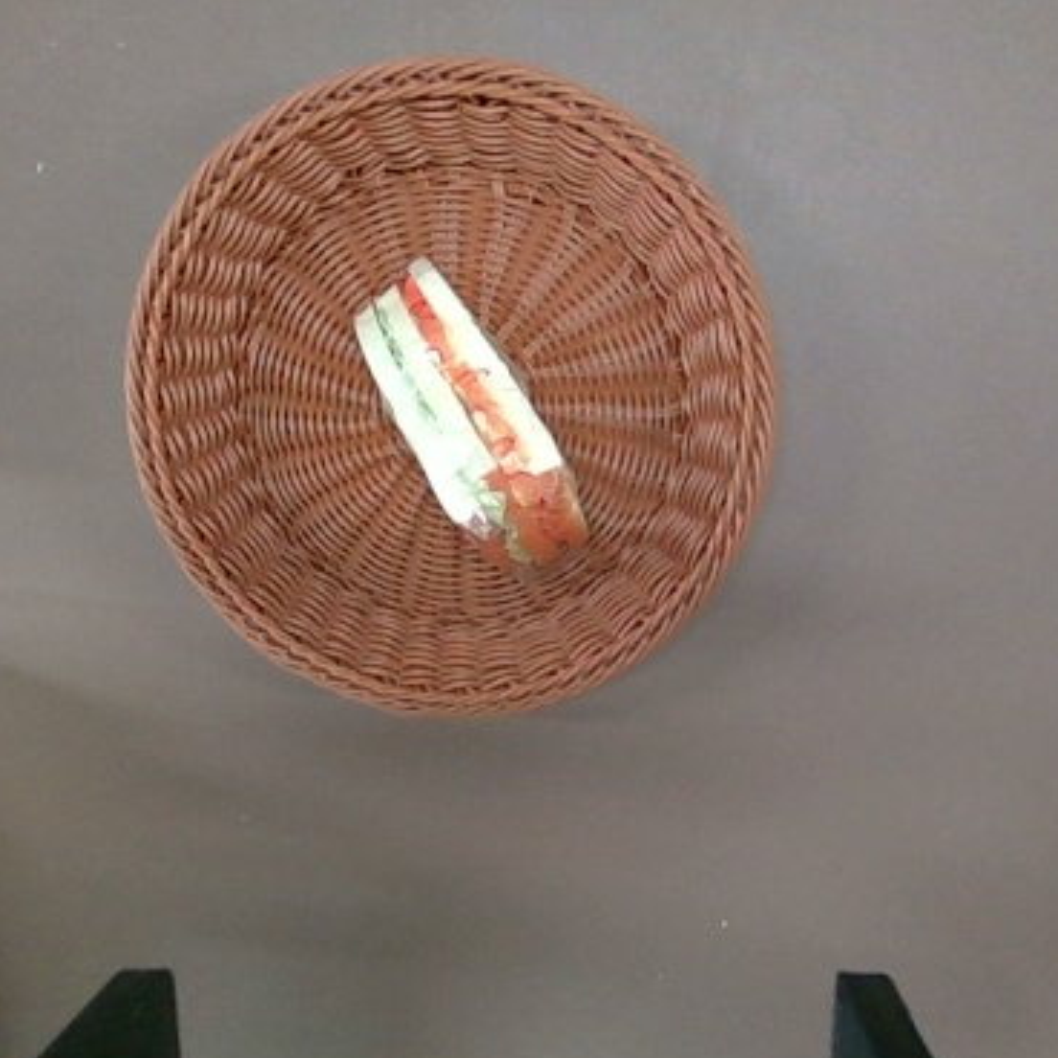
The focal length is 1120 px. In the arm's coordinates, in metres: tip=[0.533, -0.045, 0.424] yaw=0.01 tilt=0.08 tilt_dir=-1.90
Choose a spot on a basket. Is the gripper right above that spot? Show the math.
Basket: pixel (245, 536)
Going straight down, the gripper lands at: (588, 544)
Gap right in the image: about -0.167 m
Gap up in the image: about 0.010 m
Image right, in the arm's axes = (cos(yaw), sin(yaw)) = (cos(0.01), sin(0.01)) = (1.000, 0.010)
Image up, in the arm's axes = (-sin(yaw), cos(yaw)) = (-0.010, 1.000)
Move = gap right * image right + gap up * image up = -0.167 * (1.000, 0.010) + 0.010 * (-0.010, 1.000) = (-0.167, 0.008) m
Target = tip + move = (0.533, -0.045) + (-0.167, 0.008) = (0.366, -0.037) m
Length of the move = sqrt((-0.167)^2 + 0.008^2) = 0.167 m
Lined up (within 0.02 m)? 0.167 >= 0.02, so no
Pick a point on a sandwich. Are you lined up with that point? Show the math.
Sandwich: pixel (472, 455)
Going straight down, the gripper lands at: (588, 544)
Gap right in the image: about -0.042 m
Gap up in the image: about 0.053 m
Image right, in the arm's axes = (cos(yaw), sin(yaw)) = (cos(0.01), sin(0.01)) = (1.000, 0.010)
Image up, in the arm's axes = (-sin(yaw), cos(yaw)) = (-0.010, 1.000)
Move = gap right * image right + gap up * image up = -0.042 * (1.000, 0.010) + 0.053 * (-0.010, 1.000) = (-0.043, 0.053) m
Target = tip + move = (0.533, -0.045) + (-0.043, 0.053) = (0.490, 0.008) m
Length of the move = sqrt((-0.043)^2 + 0.053^2) = 0.068 m
Lined up (within 0.02 m)? 0.068 >= 0.02, so no
